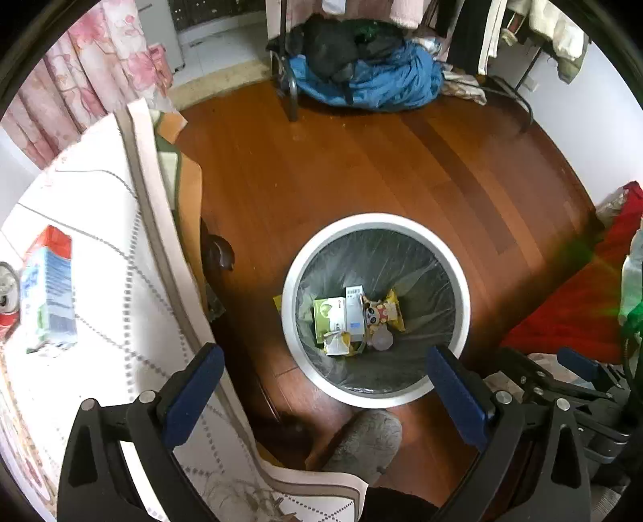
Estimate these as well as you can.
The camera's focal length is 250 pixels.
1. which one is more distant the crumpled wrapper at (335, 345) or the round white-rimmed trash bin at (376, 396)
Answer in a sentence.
It would be the crumpled wrapper.
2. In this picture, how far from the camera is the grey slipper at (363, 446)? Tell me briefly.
Somewhere near 0.398 meters.
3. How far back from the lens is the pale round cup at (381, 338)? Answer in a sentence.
It's roughly 0.448 meters from the lens.
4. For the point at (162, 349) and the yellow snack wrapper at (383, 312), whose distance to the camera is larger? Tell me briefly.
Farther: the yellow snack wrapper at (383, 312)
